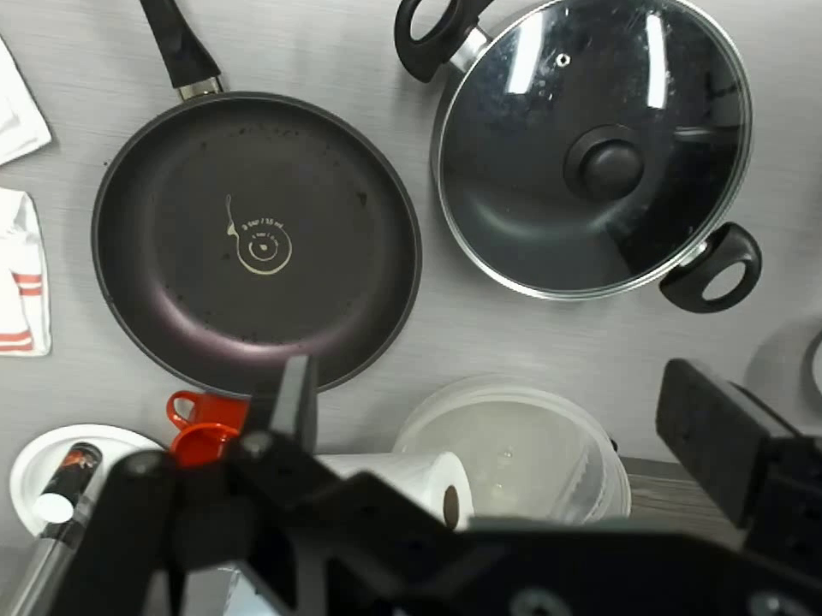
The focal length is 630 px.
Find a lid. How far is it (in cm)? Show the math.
Location: (593, 152)
Endpoints: (440, 149), (749, 149)
Span in pixels = 749 − 440 = 309 px
Actual span ≈ 23.9 cm
Depth = focal length × actual span ÷ span in pixels = 630 × 23.9 ÷ 309 = 48.7 cm
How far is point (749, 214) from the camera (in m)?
0.626
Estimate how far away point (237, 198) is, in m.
0.616
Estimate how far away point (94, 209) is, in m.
0.571
